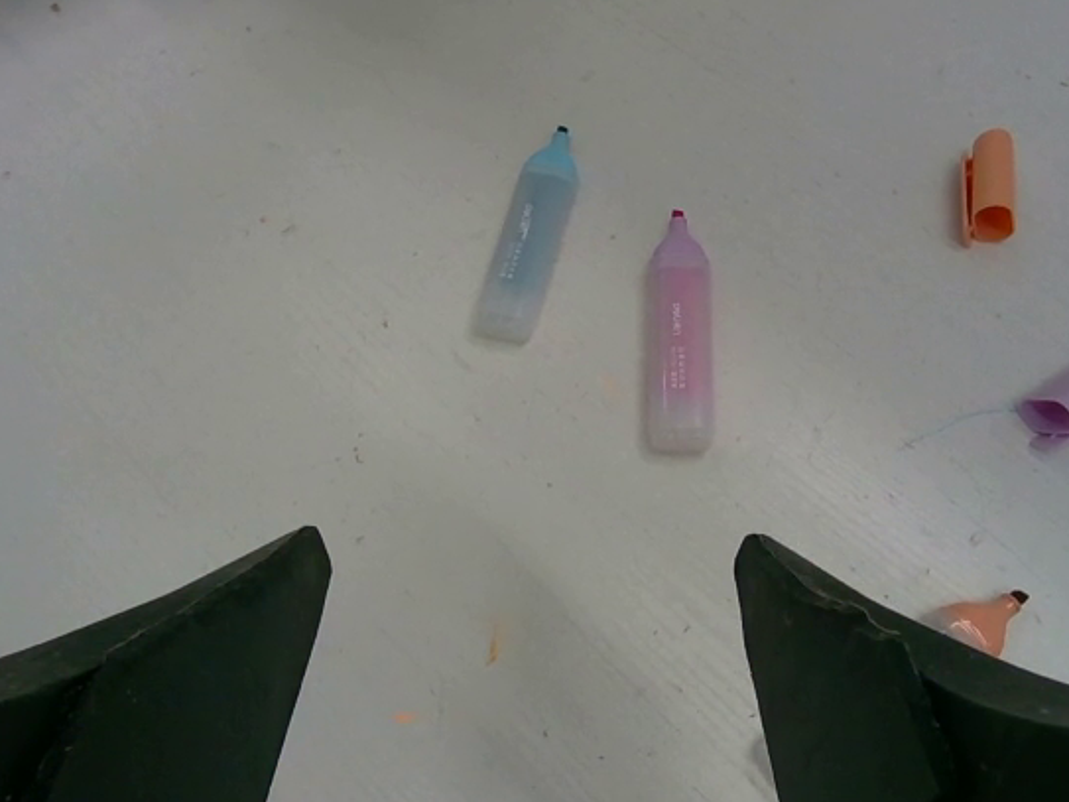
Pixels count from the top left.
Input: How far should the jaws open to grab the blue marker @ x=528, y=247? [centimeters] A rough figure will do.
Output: 2
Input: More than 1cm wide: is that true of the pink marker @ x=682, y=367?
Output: Yes.
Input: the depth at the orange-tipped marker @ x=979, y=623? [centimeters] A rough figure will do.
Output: 25
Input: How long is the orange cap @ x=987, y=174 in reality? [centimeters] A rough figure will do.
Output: 4
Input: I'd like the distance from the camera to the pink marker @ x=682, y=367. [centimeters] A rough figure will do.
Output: 29
